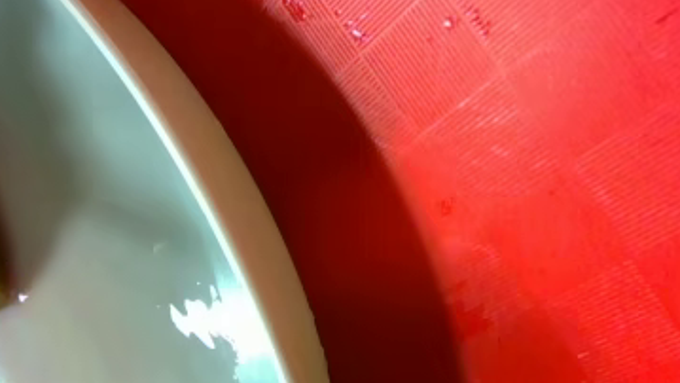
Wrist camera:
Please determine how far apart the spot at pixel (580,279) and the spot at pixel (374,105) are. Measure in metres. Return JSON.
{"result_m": 0.033}

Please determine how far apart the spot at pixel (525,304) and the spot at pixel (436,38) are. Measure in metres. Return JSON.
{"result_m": 0.034}

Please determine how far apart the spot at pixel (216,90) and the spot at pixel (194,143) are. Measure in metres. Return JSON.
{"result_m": 0.014}

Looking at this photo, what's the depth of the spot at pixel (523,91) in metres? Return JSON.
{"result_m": 0.070}

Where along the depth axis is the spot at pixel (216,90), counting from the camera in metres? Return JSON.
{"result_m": 0.090}

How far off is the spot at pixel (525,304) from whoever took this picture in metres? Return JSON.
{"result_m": 0.076}

